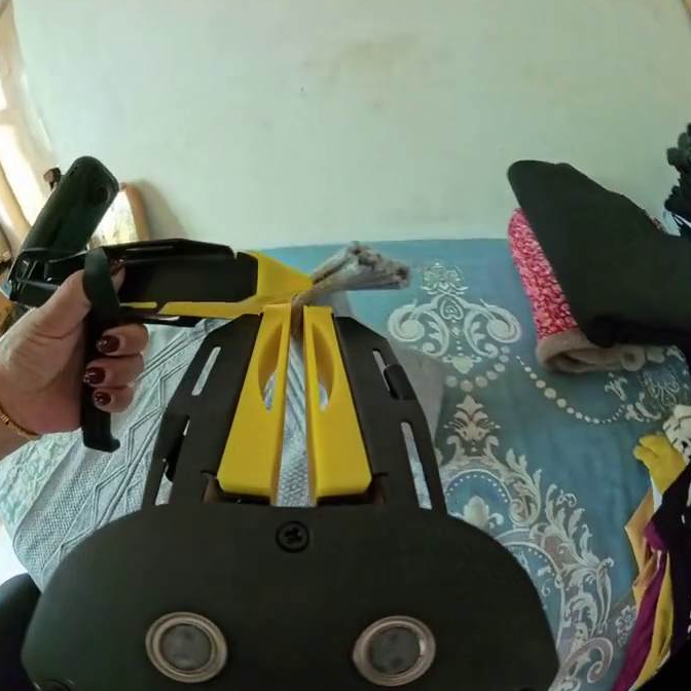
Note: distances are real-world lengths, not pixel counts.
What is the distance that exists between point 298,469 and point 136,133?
0.960 m

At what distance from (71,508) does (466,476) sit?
1.796 ft

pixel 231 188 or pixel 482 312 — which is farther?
pixel 231 188

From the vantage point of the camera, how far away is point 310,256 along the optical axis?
682 mm

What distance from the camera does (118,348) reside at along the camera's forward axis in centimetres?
12.2

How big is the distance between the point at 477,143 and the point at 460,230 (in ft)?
0.715

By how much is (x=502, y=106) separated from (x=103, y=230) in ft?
4.250

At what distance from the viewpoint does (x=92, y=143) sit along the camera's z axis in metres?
0.551

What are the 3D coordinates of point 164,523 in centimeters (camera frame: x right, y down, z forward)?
(-3.3, 3.6, 4.3)

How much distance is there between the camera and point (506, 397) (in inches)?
14.49

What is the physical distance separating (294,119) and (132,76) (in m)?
0.522

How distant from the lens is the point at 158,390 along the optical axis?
0.431m

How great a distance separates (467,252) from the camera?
0.627 m

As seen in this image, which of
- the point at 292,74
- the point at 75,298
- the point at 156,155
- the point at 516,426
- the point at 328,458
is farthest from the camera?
the point at 156,155

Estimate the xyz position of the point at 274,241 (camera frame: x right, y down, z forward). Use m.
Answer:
(-0.198, -0.295, 0.761)

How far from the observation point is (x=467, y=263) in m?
0.598

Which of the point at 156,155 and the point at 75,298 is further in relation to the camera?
the point at 156,155

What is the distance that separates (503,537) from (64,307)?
40.9 cm

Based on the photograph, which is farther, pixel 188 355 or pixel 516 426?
pixel 188 355

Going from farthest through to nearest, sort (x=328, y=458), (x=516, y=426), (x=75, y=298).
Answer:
(x=516, y=426) → (x=75, y=298) → (x=328, y=458)

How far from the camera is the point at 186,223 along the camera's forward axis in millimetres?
751

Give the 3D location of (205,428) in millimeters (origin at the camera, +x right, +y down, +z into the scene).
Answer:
(-35, 22, 66)

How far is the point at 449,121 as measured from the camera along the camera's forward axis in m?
0.492
